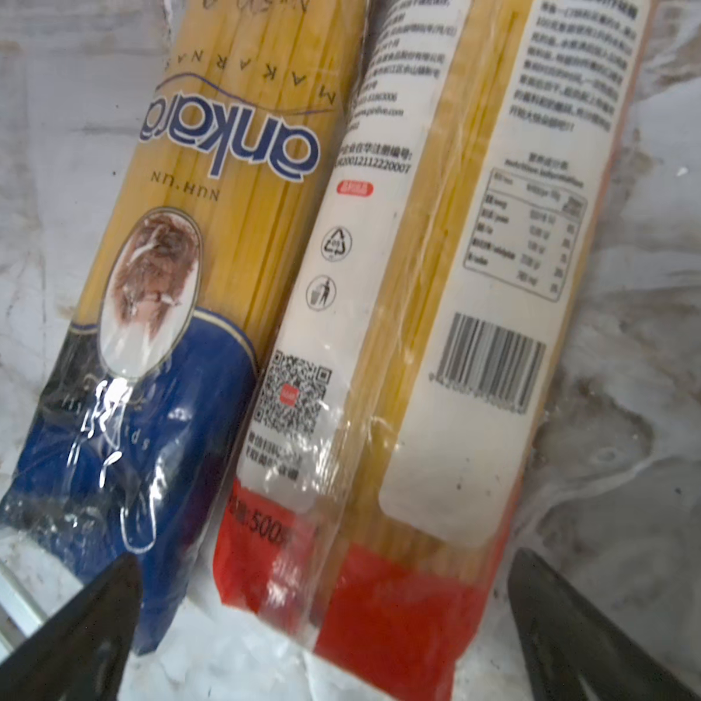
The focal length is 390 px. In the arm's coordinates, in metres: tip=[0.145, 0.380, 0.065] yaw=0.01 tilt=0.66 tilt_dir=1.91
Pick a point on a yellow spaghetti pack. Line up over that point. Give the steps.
Yellow spaghetti pack: pixel (387, 439)
Going straight down, the gripper lands at: (336, 547)
Offset right in the picture ≈ 0.015 m
Offset up in the picture ≈ 0.028 m
Picture right, in the arm's axes = (cos(yaw), sin(yaw)) = (cos(0.01), sin(0.01)) = (1.000, 0.010)
Picture up, in the arm's axes = (-sin(yaw), cos(yaw)) = (-0.010, 1.000)
Move = offset right · picture right + offset up · picture up = 0.015 · (1.000, 0.010) + 0.028 · (-0.010, 1.000) = (0.015, 0.028) m
New position = tip + move = (0.145, 0.380) + (0.015, 0.028) = (0.160, 0.408) m
Distance to move = √(0.015² + 0.028²) = 0.032 m
Lined up already (within 0.02 m)? 0.032 ≥ 0.02, so no
